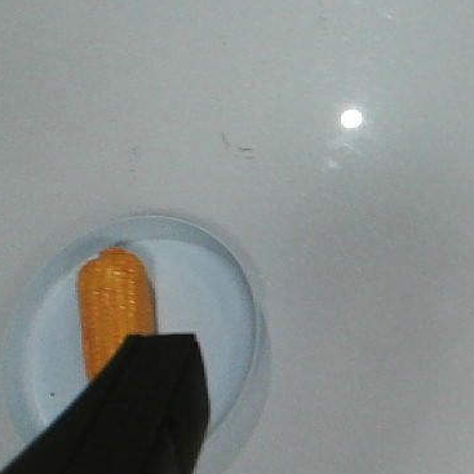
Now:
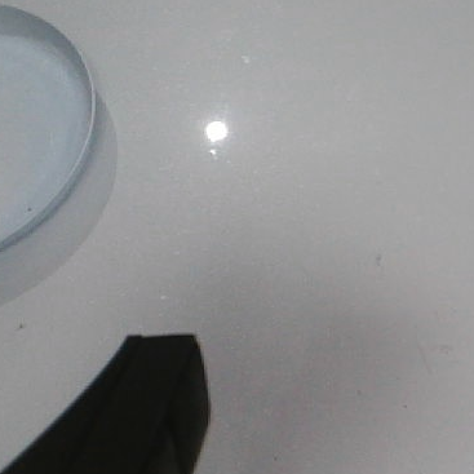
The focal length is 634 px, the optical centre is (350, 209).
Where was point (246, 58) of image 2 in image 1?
[395, 300]
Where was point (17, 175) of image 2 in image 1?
hidden
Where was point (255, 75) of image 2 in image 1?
[402, 321]
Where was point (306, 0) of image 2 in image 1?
[461, 243]
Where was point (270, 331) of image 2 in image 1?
out of view
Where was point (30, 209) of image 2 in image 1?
hidden
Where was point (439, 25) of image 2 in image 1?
out of view
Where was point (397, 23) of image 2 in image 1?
out of view
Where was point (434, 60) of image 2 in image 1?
out of view
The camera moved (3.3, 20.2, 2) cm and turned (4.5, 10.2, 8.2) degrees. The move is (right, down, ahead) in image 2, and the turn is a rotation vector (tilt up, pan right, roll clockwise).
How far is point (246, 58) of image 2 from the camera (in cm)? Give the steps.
Match in image 1: (395, 300)
Lens distortion: small
Corrected for the turn = (395, 300) rotated by (-4.5, -10.2, -8.2) degrees = (298, 352)
Parallax in y = 352 - 58 = 294 px
Pixels from centre = 352 - 209 = 143 px
Depth = (focal length × move down - pixels from centre × move ahead) / parallax = (634 × 20.2 - 143 × 2) / 294 = (12806.8 - 286) / 294 = 12520.8 / 294 = 42.6 cm
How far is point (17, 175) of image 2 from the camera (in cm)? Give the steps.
Match in image 1: hidden, so can't triangulate
Depth ≈ 38.9 cm
